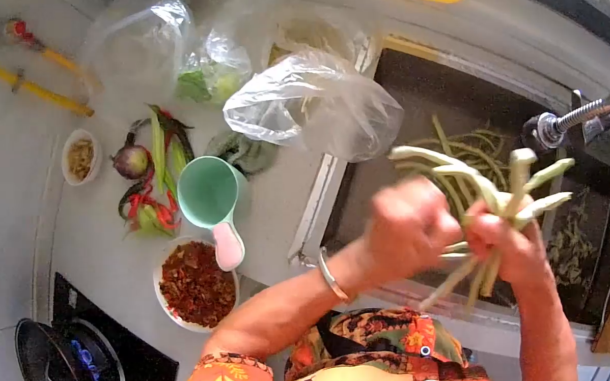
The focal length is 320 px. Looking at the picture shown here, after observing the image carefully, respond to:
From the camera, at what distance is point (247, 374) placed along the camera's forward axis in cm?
25.7

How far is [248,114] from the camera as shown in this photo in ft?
1.253

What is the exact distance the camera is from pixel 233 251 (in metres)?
0.385

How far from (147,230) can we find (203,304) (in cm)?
17.4

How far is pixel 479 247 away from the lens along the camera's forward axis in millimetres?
246

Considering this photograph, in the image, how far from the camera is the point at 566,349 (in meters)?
0.219

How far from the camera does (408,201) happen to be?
9.63 inches

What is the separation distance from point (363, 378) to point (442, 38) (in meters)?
0.526

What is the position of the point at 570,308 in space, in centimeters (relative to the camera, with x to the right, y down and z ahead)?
(62.7, 28.9, 50.6)

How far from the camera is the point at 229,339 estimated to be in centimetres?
29.4

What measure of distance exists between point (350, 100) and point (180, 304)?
438 mm

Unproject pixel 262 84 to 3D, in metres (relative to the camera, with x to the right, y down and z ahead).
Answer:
(-0.045, -0.111, 0.318)

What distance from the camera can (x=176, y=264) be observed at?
518 mm

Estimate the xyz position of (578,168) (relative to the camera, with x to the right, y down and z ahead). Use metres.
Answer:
(0.651, -0.045, 0.537)

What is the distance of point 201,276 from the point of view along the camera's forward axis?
0.502 meters
